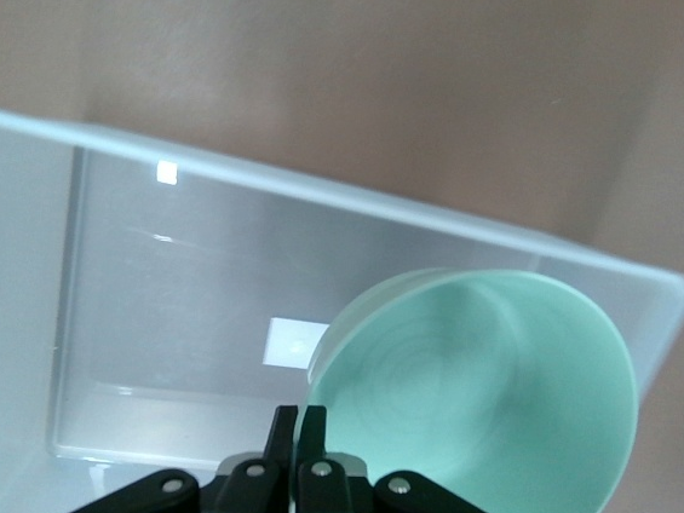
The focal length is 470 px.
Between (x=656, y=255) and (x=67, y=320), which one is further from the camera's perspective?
(x=656, y=255)

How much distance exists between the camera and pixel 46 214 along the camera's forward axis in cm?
23.1

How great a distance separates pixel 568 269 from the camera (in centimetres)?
32.2

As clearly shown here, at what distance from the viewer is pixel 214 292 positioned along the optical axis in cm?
29.0

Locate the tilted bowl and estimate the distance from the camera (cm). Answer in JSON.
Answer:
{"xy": [482, 396], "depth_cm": 20.0}

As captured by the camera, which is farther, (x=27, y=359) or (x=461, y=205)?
(x=461, y=205)

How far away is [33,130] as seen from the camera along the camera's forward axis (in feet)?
0.555

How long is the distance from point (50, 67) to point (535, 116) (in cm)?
27.7

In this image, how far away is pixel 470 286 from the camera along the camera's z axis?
18.2cm

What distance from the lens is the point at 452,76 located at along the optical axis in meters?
0.274

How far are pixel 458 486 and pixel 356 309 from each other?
94 millimetres

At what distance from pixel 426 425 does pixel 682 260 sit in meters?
0.264

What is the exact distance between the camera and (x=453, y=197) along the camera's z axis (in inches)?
11.73

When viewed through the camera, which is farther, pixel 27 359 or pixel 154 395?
pixel 154 395

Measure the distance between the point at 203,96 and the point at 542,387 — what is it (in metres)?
0.222

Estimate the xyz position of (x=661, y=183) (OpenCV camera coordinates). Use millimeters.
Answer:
(215, -49, 320)

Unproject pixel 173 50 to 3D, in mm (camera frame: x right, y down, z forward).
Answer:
(-90, -110, 246)

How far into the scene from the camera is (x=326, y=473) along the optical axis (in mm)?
116
